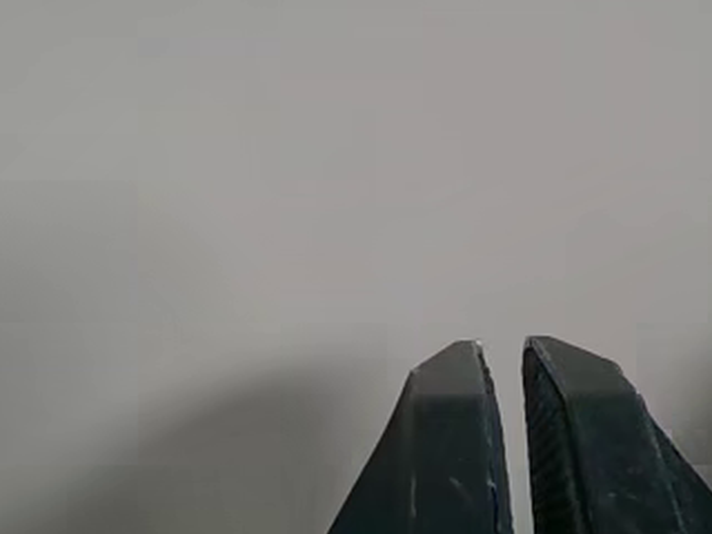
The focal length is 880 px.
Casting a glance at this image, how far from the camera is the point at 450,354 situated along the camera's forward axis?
0.09 m

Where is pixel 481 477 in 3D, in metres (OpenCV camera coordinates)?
(0.010, 0.017, 0.069)

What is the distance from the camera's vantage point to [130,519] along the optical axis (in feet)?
0.39

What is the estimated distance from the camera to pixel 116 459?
4.92 inches

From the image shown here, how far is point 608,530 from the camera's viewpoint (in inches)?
2.50

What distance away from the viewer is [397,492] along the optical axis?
70mm

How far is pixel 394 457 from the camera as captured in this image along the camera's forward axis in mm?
75

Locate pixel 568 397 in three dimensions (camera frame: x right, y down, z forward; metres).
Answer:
(0.019, 0.012, 0.077)

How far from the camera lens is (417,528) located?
0.07 metres

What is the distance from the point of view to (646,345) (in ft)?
0.46

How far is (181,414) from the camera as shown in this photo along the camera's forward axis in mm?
129
